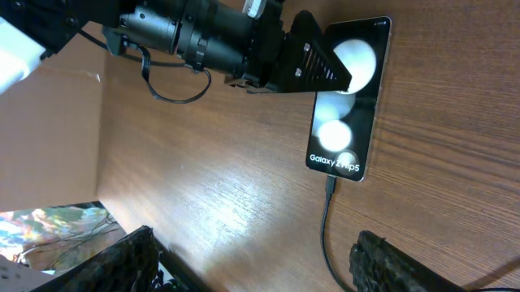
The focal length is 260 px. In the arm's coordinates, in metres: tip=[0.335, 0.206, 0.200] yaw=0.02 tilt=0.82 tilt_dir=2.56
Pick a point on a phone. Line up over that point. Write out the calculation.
Phone: at (340, 136)
Spot straight below the gripper: (403, 182)
Offset right in the image ≈ -0.062 m
Offset up in the image ≈ 0.045 m
Image right, in the arm's axes = (cos(yaw), sin(yaw)) = (cos(0.02), sin(0.02)) = (1.000, 0.020)
Image up, in the arm's axes = (-sin(yaw), cos(yaw)) = (-0.020, 1.000)
Move = offset right * image right + offset up * image up = -0.062 * (1.000, 0.020) + 0.045 * (-0.020, 1.000) = (-0.063, 0.044) m
Goal = tip + move = (0.335, 0.206) + (-0.063, 0.044) = (0.272, 0.250) m
Distance to move = sqrt((-0.063)^2 + 0.044^2) = 0.077 m
Already lined up (within 0.02 m)? 0.077 >= 0.02, so no
